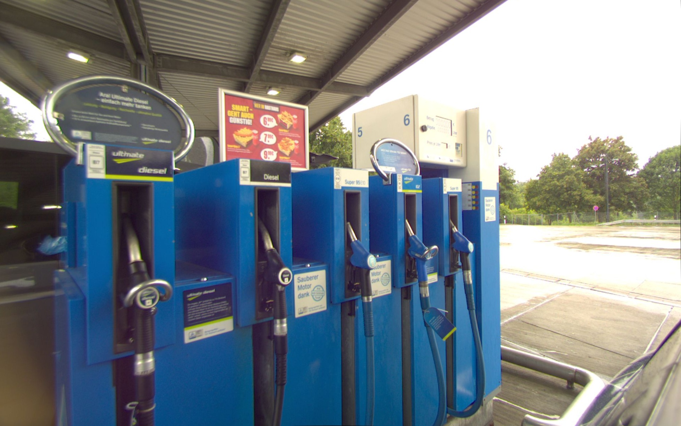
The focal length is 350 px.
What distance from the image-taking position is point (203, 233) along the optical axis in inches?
94.2

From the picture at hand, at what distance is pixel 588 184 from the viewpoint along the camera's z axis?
50783mm

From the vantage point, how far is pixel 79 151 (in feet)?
6.69

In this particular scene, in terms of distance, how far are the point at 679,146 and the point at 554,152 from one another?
52.3 feet

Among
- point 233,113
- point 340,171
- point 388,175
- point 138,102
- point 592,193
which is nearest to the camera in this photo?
point 138,102

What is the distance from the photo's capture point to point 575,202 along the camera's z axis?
5154 cm

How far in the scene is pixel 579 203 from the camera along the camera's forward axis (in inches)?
1943

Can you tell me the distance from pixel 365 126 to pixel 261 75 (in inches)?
34.0

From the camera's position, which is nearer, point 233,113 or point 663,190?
point 233,113

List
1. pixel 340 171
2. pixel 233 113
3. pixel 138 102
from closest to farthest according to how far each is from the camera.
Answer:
pixel 138 102, pixel 233 113, pixel 340 171

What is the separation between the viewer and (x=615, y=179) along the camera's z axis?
49691 mm

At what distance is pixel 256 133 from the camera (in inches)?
56.4

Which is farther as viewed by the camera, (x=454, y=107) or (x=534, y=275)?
(x=534, y=275)

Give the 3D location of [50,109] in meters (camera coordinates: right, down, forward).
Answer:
(-10.32, -3.45, 12.73)

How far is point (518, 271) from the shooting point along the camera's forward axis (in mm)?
8695

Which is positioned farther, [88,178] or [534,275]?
[534,275]

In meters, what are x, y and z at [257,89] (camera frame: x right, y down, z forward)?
(-0.29, -0.42, 1.30)

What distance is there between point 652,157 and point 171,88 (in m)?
68.9

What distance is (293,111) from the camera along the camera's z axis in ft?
4.90

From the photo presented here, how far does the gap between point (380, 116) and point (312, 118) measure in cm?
69

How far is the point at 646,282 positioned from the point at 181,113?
945 centimetres

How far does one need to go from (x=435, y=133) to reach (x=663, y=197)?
211 feet

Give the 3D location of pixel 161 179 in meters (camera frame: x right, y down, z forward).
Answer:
(-0.59, -0.10, 1.20)
